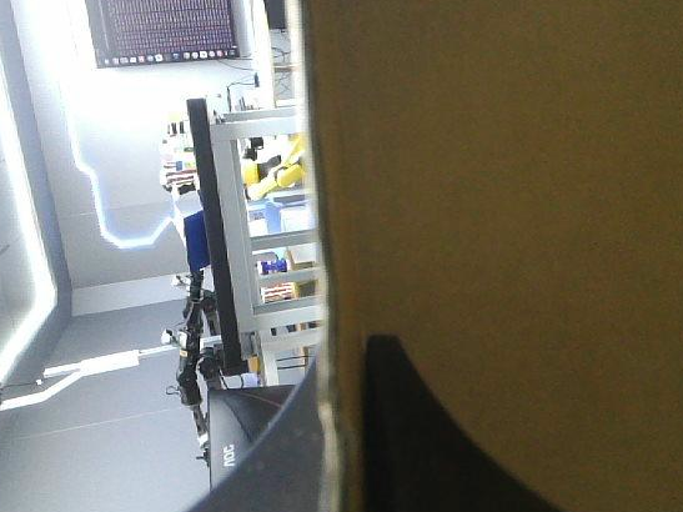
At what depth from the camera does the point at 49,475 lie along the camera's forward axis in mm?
3642

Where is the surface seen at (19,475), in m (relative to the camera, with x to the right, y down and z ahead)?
(-1.826, 1.240, 3.661)

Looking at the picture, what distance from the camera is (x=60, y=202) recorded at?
5.275 meters

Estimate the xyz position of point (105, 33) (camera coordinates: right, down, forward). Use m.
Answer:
(-1.912, -1.814, 4.996)

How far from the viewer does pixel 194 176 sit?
2656mm

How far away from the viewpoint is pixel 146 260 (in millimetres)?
5556

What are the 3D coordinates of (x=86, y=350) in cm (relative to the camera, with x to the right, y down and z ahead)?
(-196.8, 72.5, 491.0)

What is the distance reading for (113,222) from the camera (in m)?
5.408

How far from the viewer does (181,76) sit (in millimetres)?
5203

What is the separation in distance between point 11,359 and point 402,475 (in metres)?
5.132

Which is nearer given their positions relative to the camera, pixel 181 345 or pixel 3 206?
pixel 181 345

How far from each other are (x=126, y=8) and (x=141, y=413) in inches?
125.74

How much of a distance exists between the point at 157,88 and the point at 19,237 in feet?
5.291

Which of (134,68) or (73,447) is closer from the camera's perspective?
(73,447)

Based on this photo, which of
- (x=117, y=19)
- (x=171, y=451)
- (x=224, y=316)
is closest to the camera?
(x=224, y=316)

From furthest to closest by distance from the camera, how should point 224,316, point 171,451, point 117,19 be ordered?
point 117,19 > point 171,451 > point 224,316

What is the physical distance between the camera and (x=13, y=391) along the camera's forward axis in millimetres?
2220

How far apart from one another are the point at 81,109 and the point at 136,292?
162.1 cm

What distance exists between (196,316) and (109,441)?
6.943 ft

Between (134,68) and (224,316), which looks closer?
(224,316)

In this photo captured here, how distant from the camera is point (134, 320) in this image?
5262mm

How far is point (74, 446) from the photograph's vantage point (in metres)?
3.829

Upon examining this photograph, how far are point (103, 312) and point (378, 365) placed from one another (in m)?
5.722
